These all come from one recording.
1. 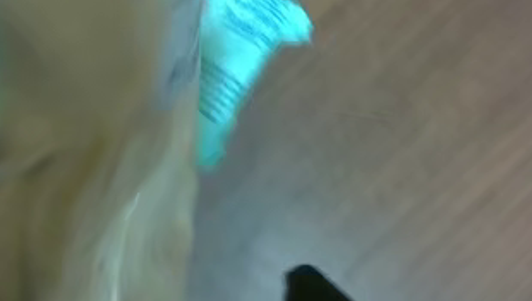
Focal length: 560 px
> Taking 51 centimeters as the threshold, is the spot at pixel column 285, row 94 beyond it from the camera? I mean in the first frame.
nope
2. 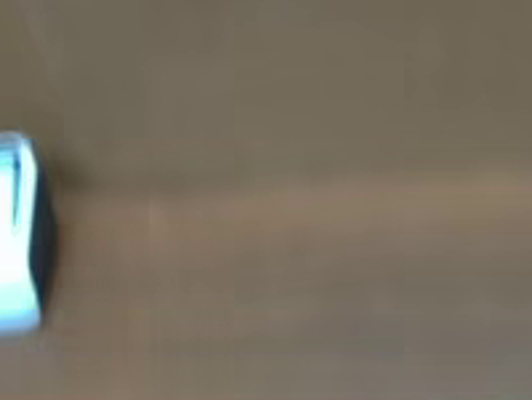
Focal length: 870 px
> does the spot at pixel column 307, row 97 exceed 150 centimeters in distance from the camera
nope
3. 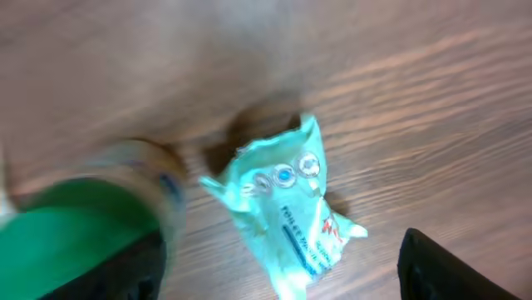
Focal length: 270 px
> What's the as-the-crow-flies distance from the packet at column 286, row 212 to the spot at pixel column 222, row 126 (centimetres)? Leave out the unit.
6.7
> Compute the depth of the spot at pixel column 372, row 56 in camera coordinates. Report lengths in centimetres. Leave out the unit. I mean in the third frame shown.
17.1
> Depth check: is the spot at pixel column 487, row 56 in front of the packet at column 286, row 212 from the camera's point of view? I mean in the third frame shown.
nope
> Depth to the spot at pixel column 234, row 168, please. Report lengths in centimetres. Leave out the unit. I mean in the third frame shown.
16.1
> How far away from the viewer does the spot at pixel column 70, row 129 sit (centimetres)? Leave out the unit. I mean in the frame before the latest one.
75.0
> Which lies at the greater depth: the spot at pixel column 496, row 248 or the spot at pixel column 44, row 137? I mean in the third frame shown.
spot at pixel column 496, row 248
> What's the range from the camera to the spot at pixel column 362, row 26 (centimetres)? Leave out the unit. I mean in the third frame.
16.4
